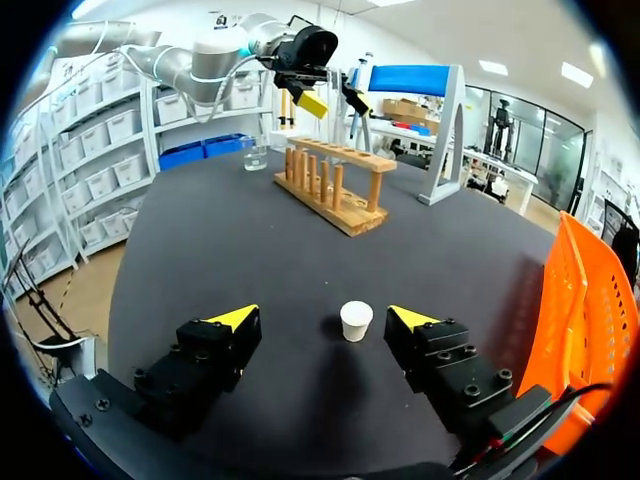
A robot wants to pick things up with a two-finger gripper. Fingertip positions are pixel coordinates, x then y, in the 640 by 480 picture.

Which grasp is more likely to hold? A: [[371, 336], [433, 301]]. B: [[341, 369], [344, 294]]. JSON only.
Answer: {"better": "B", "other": "finger_hits_object"}

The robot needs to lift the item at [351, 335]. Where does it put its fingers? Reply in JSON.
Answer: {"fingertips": [[324, 321], [382, 333]]}

